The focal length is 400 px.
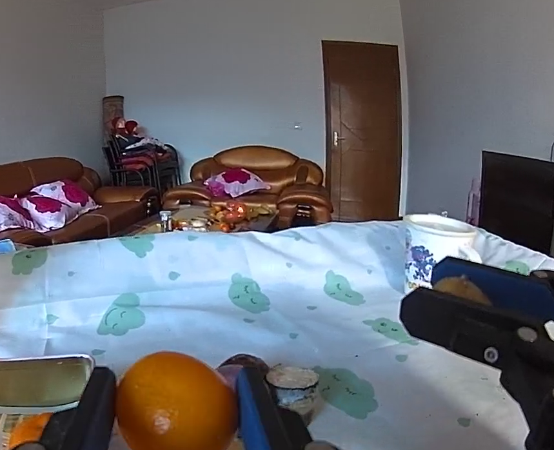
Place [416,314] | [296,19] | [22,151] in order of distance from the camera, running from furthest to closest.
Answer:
1. [296,19]
2. [22,151]
3. [416,314]

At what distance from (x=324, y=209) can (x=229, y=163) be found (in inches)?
45.15

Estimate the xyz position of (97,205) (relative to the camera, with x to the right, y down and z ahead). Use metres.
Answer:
(-1.467, -0.183, 3.026)

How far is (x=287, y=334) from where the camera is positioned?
366mm

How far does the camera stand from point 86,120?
13.032 ft

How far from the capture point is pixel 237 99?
14.165 feet

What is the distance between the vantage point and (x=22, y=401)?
0.704ft

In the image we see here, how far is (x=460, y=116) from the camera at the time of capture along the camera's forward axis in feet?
10.02

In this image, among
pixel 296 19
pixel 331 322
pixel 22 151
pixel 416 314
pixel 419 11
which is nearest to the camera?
pixel 416 314

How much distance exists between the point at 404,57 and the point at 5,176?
13.878 feet

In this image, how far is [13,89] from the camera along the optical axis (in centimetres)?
276.6

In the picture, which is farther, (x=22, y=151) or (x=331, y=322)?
(x=22, y=151)

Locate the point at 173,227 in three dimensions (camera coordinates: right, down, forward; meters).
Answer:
(-0.549, 0.009, 2.059)

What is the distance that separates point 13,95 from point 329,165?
10.851 feet

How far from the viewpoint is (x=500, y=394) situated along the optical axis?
277mm

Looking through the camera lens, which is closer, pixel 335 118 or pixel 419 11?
pixel 419 11

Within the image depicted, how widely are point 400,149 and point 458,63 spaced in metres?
1.51

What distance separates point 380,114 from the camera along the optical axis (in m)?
4.32

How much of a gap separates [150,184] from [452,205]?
2.99 meters

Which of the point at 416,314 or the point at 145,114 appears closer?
the point at 416,314

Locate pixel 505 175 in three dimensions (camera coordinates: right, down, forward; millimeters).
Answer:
(1167, -277, 1734)

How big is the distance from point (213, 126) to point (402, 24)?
2.60 metres

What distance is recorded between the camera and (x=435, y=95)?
351.2 cm
